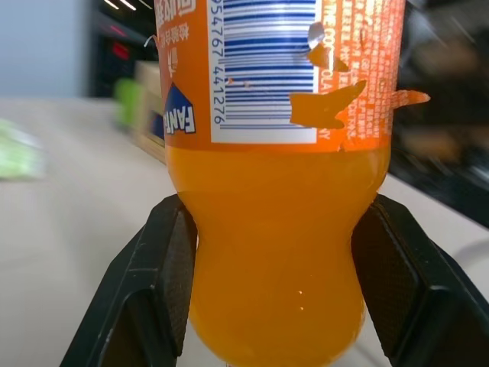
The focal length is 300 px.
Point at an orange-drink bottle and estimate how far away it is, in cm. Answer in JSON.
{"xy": [277, 115], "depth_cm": 6.0}
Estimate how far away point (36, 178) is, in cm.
33.6
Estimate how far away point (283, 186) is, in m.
0.064
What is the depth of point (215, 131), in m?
0.064
